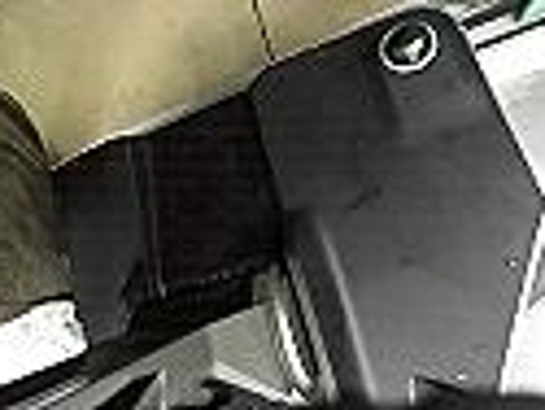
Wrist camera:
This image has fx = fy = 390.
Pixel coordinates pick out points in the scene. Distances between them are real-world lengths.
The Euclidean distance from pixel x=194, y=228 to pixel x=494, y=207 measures 0.33 m.
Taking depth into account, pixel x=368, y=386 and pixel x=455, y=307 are 0.11 m apart.
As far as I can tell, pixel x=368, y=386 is 0.38 m from the camera.
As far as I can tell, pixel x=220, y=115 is 0.53 m from the camera.
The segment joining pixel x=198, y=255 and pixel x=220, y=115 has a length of 0.19 m.
